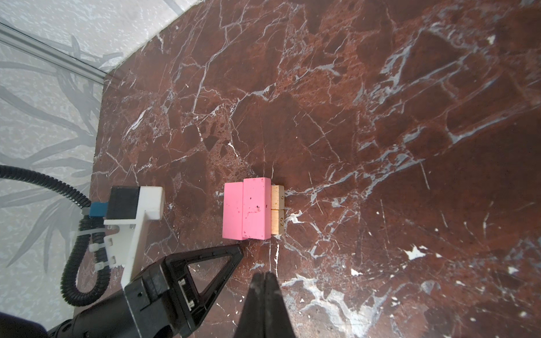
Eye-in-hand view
Prompt: Estimate how far from the lens the spot at [278, 23] is. (Unit: metres) Use a full sentence.
Response: The spot at [278, 23] lies at roughly 0.265m from the camera.

Prompt: farther from camera: the spot at [444, 313] than the spot at [74, 153]? Yes or no?
Response: no

Prompt: Tell me the distance from the viewpoint to the spot at [155, 305]. (Unit: metres) Use a full sentence.
Response: Looking through the camera, the spot at [155, 305] is about 0.147m away.

Prompt: Which one is deeper in the image, the spot at [179, 314] or the spot at [302, 115]? Use a full sentence.
Response: Given the spot at [302, 115] and the spot at [179, 314], the farther one from the lens is the spot at [302, 115].

